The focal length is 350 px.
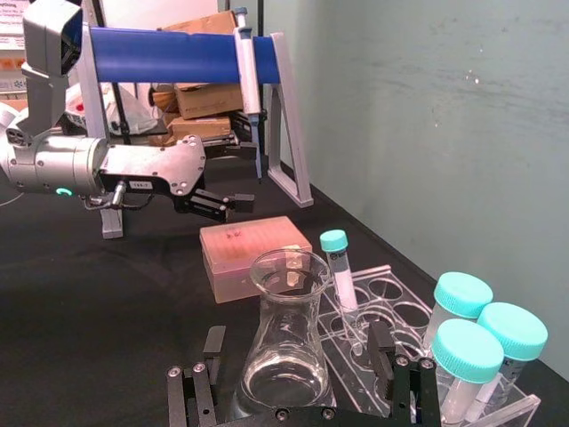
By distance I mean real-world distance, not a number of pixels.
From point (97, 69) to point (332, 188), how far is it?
40.35 inches

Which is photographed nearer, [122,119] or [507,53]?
[507,53]

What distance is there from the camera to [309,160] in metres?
1.516

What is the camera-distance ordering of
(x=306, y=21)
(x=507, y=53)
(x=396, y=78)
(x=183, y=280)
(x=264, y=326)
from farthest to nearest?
(x=306, y=21) → (x=396, y=78) → (x=507, y=53) → (x=183, y=280) → (x=264, y=326)

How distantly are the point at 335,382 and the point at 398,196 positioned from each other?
0.802 meters

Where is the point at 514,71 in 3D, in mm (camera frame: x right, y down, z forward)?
(440, -272, 659)

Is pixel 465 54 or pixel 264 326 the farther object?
pixel 465 54

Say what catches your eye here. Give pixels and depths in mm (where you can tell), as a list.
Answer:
- conical flask [286, 351]: 206 mm
- pink box [251, 253]
- clear rack [386, 307]

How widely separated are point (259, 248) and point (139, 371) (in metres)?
0.168

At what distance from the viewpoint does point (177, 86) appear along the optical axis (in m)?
1.754

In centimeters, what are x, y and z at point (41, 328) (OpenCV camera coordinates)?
(-24.1, 11.4, 34.5)

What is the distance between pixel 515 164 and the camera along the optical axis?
0.686 meters

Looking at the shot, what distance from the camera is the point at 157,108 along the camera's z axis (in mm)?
2221

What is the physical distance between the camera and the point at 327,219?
0.575 meters

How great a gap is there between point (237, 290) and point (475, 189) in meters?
0.636

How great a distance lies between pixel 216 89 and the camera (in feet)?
6.031

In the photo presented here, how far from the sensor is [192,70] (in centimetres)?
49.8

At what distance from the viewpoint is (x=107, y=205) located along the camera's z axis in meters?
0.321
